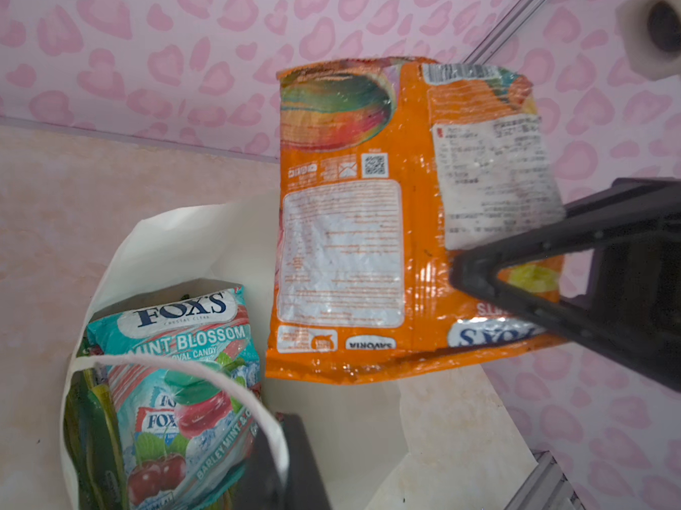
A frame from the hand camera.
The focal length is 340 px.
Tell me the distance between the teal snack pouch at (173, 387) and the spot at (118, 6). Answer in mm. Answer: 467 mm
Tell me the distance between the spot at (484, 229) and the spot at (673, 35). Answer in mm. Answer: 89 mm
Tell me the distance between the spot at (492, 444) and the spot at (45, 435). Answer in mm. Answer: 718 mm
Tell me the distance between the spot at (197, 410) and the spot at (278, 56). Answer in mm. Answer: 559 mm
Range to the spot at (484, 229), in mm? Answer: 159 mm
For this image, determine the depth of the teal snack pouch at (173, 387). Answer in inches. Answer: 7.9 in
